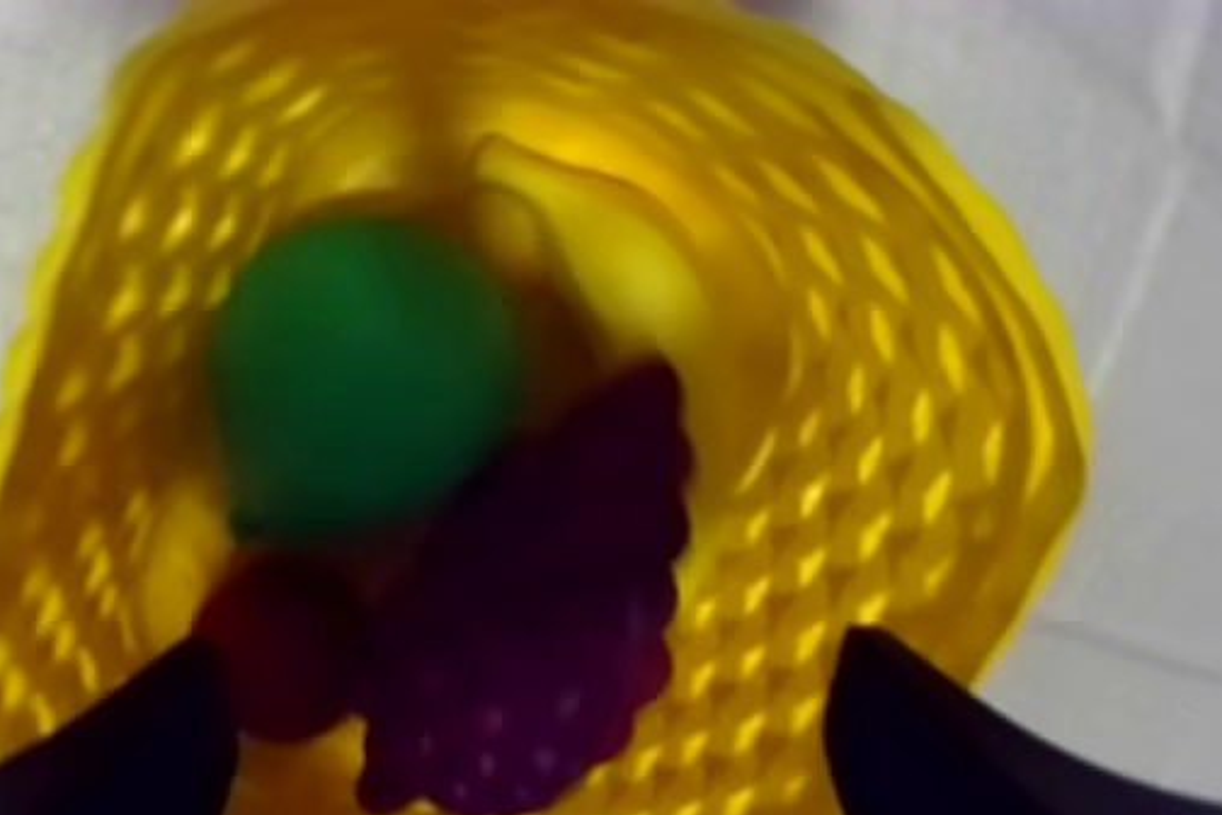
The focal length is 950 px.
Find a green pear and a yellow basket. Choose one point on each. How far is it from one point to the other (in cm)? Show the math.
Green pear: pixel (362, 365), depth: about 17.2 cm
Yellow basket: pixel (917, 343), depth: about 19.0 cm
Difference in the image plane: about 11.3 cm
Depth difference = 19.0 - 17.2 = 1.8 cm
Straight-line distance = sqrt(difference in the image plane^2 + depth difference^2) = sqrt(11.3^2 + 1.8^2) = 11.4 cm
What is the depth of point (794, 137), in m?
0.158
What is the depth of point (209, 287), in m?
0.171
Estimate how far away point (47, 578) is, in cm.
15.9
